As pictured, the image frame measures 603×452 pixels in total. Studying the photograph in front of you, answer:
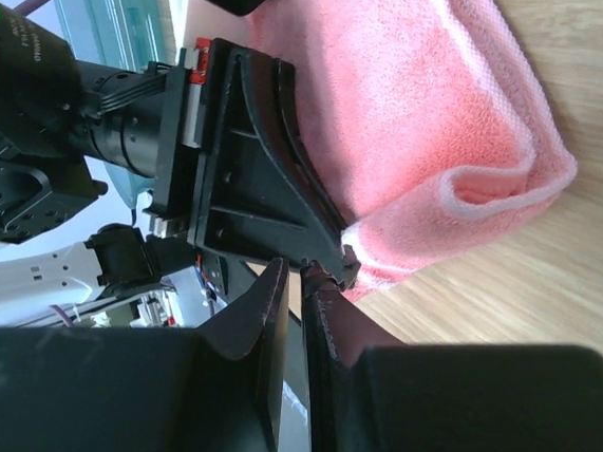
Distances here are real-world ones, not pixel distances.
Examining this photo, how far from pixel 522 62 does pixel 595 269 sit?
0.075m

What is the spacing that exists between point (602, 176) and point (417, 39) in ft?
0.277

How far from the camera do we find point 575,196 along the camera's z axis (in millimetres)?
139

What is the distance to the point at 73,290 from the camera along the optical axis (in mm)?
462

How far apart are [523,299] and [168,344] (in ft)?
0.557

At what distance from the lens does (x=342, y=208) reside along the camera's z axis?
0.216 meters

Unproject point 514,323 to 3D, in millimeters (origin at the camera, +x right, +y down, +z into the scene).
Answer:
(91, 42, 177)

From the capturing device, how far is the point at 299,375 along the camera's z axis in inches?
16.32

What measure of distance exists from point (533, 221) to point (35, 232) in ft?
0.973

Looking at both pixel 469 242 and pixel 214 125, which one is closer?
pixel 469 242

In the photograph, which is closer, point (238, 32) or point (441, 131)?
point (441, 131)

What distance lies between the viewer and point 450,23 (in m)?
0.150

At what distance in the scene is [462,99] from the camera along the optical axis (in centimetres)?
15.6

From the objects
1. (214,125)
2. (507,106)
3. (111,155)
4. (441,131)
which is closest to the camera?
(507,106)

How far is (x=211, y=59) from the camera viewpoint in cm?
18.3

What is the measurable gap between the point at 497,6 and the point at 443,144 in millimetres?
52

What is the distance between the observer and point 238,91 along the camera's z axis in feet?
0.636

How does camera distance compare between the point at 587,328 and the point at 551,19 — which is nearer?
the point at 551,19

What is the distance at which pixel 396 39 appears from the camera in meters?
0.172

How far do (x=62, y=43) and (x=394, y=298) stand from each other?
0.730ft

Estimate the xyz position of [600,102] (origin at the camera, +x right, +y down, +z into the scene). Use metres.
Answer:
(0.091, -0.037, 0.124)

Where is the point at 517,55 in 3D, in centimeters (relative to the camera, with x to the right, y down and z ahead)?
(7.3, -5.8, 13.8)

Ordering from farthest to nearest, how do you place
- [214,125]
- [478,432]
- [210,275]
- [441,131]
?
[210,275] > [214,125] > [441,131] > [478,432]
